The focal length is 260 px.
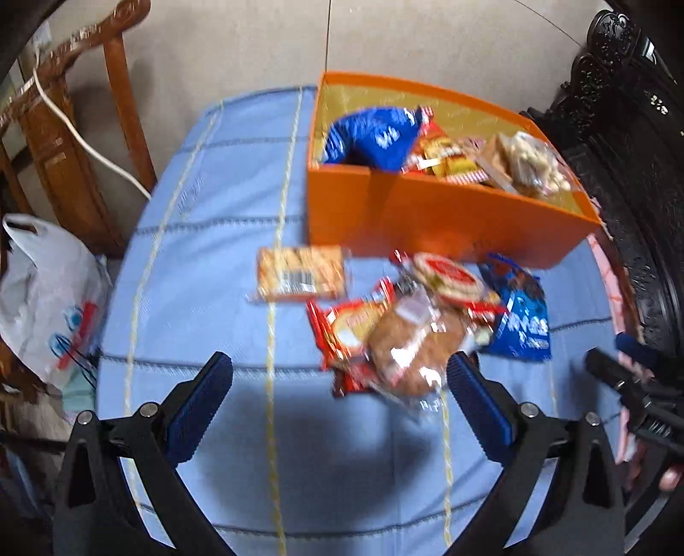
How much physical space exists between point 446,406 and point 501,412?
17.2 cm

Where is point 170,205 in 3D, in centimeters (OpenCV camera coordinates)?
(-22.3, -10.1, 28.4)

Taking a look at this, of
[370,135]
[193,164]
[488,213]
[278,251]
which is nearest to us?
[370,135]

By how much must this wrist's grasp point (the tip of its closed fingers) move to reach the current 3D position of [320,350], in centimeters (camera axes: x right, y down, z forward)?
(-1.6, 2.5, 9.4)

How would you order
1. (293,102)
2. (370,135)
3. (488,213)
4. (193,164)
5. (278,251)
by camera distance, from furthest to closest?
(293,102) → (193,164) → (278,251) → (488,213) → (370,135)

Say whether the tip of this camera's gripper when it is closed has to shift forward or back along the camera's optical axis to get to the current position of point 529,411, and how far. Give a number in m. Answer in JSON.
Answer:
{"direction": "back", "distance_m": 0.071}

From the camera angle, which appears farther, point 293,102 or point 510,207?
point 293,102

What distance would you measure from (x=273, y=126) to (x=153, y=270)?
28.6cm

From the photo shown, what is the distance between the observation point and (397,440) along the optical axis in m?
0.194

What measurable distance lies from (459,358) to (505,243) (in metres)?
0.197

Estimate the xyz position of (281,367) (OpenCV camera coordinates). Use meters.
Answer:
(-0.050, 0.074, 0.217)

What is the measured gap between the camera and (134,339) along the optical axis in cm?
20.9

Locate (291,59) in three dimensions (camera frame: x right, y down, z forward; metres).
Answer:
(-0.084, -0.390, 0.332)

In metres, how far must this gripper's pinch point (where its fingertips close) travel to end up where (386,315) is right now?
0.075

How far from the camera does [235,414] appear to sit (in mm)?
194

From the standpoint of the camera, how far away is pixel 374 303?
224mm

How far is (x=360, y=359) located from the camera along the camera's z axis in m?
0.203

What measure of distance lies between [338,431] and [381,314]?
0.347 ft

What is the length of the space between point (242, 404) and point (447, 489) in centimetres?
20.5

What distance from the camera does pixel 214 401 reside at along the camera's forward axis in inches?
3.32

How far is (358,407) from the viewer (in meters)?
0.207

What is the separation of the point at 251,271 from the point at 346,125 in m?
0.163

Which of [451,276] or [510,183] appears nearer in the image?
[451,276]

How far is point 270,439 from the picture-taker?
0.188 meters

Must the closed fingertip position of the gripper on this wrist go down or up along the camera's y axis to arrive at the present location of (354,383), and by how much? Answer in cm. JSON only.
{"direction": "down", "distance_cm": 4.9}

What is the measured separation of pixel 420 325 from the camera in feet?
0.613

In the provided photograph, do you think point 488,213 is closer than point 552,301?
Yes
